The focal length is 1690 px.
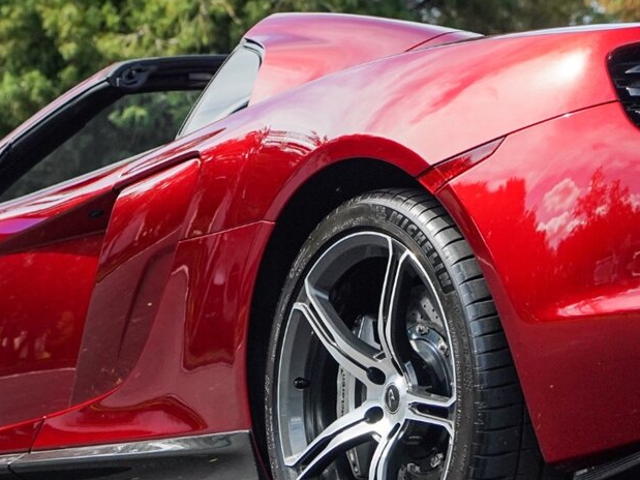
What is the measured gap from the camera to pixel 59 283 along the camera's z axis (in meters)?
4.33

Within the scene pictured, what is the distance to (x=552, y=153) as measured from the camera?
120 inches

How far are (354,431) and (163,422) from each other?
62 cm

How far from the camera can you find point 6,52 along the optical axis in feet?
74.2

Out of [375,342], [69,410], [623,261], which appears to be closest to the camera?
[623,261]

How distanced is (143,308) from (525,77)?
123 centimetres

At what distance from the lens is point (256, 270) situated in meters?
3.66

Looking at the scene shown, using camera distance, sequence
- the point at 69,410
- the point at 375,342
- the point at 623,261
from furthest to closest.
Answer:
the point at 69,410, the point at 375,342, the point at 623,261

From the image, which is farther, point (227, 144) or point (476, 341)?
point (227, 144)

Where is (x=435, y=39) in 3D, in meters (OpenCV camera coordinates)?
(0.27, -0.47, 3.98)

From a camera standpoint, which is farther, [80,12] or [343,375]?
[80,12]

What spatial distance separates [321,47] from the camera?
4.05 metres

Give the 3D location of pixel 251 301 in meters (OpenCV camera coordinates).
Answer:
(-0.15, 0.13, 3.68)

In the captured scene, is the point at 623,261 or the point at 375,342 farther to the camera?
the point at 375,342

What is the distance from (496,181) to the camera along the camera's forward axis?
311 centimetres

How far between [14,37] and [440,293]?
20.2 meters

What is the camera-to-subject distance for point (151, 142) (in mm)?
4758

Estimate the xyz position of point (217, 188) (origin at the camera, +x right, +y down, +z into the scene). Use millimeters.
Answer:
(-231, -115, 3799)

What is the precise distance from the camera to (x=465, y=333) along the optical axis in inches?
123

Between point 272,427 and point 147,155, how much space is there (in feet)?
3.01

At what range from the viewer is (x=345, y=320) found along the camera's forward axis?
11.6 ft

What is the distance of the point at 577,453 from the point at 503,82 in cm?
71

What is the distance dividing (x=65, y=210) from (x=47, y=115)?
2.41 feet
